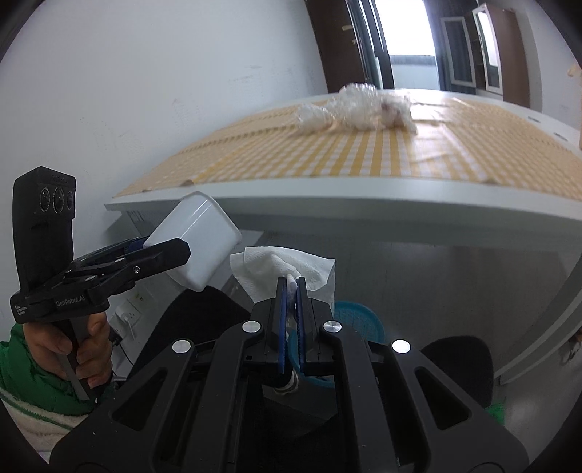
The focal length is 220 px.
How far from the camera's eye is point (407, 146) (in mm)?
247

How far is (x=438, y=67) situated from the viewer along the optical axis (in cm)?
198.2

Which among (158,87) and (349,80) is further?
(349,80)

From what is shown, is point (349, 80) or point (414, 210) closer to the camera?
point (414, 210)

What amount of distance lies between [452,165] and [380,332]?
1.624 ft

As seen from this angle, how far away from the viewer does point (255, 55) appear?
1.043 metres

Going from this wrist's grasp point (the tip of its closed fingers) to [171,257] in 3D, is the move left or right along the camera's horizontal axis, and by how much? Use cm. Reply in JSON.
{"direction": "left", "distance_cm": 7.8}

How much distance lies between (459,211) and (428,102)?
62.4 centimetres

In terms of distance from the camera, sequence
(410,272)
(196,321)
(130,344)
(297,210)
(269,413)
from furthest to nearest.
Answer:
(410,272) → (130,344) → (196,321) → (269,413) → (297,210)

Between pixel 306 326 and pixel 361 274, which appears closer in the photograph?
pixel 306 326

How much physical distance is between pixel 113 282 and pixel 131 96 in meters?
0.790

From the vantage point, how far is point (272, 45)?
1.171 m

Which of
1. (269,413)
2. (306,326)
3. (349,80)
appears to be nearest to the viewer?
(306,326)

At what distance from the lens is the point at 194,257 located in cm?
15.1

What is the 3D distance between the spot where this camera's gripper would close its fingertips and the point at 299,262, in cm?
2.1

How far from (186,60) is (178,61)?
0.139 feet

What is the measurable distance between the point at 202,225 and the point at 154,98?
788 mm

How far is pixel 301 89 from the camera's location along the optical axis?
1.619 metres

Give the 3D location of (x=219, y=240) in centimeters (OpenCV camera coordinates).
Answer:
(-5.3, 0.7, 16.7)

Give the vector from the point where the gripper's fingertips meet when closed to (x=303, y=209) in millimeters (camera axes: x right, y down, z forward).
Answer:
(13, -58, 84)

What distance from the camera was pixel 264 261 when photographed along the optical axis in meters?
0.143

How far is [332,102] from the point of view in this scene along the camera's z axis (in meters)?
0.346

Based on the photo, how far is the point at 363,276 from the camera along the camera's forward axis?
39.10 inches

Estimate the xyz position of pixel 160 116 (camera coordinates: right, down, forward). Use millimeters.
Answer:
(-477, -425, 652)

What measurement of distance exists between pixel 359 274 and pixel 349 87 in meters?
0.853

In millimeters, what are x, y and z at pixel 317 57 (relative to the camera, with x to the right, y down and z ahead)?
(315, -1885, 1876)

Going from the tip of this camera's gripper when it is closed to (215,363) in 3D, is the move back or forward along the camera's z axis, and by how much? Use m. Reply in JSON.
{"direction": "back", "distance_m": 0.070}
